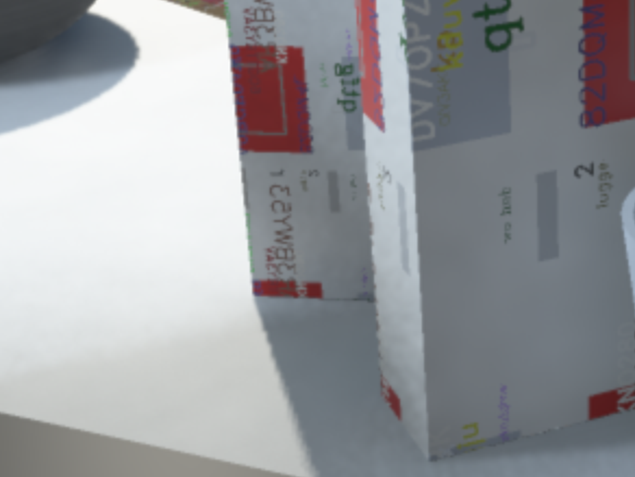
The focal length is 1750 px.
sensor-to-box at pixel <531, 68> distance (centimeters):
45
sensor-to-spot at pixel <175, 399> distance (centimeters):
53
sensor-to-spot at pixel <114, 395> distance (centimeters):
53
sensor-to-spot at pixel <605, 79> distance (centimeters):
45
